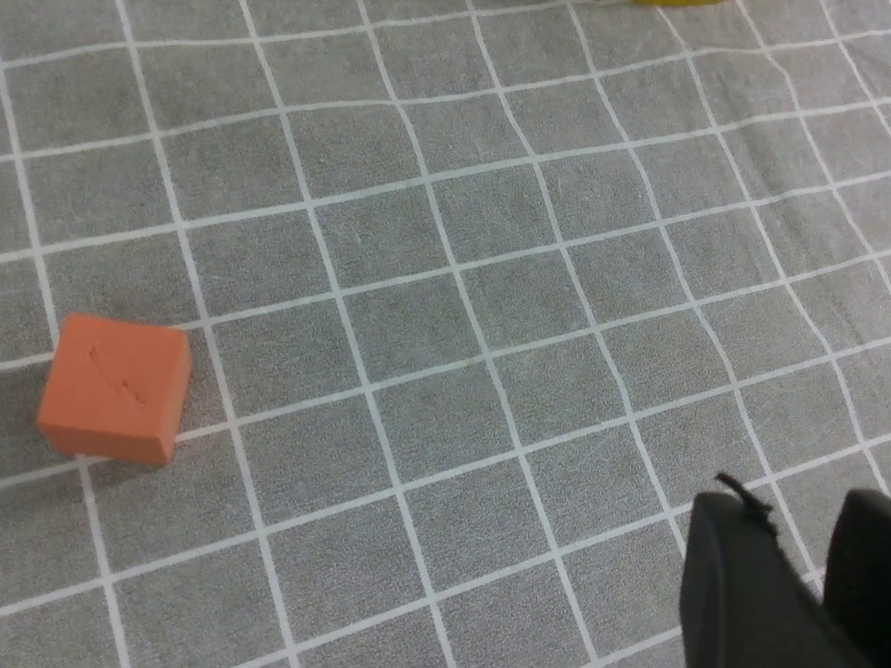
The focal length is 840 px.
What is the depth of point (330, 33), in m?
0.364
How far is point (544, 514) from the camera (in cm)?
30.7
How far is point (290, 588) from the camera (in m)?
0.276
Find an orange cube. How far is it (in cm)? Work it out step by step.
Pixel: (116, 389)
Edges: (104, 457), (125, 321)
Span in the image = sqrt((125 - 104)^2 + (457 - 321)^2) = 138 px
Real span ≈ 4.4 cm
Distance = focal length * real span / span in the image = 840 * 4.4 / 138 = 26.8 cm
